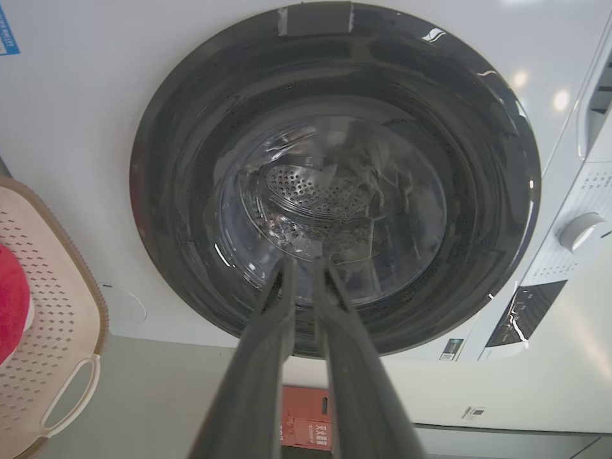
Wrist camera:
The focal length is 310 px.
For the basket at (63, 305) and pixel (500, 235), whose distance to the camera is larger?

basket at (63, 305)

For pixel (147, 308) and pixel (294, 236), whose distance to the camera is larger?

pixel (147, 308)

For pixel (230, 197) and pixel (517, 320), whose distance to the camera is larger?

pixel (517, 320)

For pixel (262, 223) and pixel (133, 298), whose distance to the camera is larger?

pixel (133, 298)

